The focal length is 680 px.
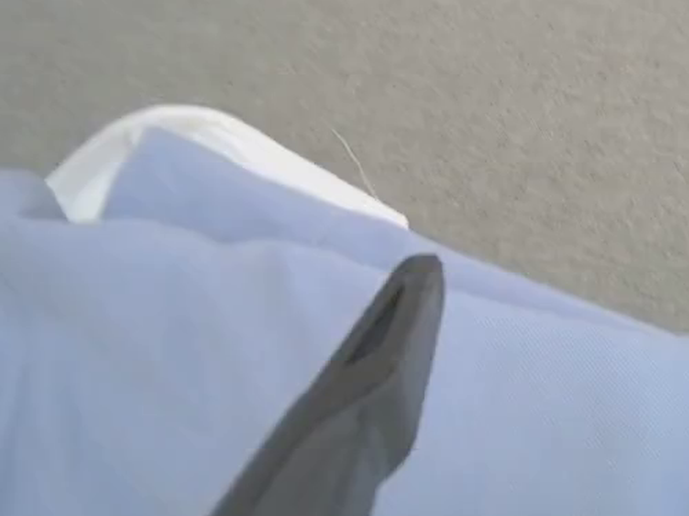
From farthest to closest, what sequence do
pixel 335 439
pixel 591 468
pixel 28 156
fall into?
pixel 28 156, pixel 591 468, pixel 335 439

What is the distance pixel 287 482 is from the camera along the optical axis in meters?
0.074

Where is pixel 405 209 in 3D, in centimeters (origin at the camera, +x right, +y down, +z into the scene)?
(2.2, -1.7, 24.6)

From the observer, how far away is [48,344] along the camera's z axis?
243 mm

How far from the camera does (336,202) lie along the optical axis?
0.243 meters

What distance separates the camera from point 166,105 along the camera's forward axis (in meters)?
0.316

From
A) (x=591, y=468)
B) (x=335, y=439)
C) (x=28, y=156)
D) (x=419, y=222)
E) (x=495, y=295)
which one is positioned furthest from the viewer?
(x=28, y=156)

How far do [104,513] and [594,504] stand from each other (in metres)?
0.138

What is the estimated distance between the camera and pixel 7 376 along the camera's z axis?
246 millimetres

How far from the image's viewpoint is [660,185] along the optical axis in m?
0.209

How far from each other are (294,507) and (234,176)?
18.4 cm

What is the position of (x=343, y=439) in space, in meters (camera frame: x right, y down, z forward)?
(0.000, 0.020, 0.079)

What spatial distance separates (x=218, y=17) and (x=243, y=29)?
0.060ft

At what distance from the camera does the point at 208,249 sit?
9.20 inches

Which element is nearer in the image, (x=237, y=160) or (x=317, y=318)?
(x=317, y=318)

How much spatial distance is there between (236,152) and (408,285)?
17.6 centimetres

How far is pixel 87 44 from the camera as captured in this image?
0.356 meters

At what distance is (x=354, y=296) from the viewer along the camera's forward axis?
210 mm

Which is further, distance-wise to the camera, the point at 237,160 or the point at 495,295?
the point at 237,160

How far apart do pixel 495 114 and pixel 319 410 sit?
0.617 ft

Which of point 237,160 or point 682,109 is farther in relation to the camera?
point 237,160

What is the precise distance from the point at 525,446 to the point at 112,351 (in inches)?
5.05

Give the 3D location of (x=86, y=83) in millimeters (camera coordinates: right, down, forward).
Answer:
(-112, -79, 344)
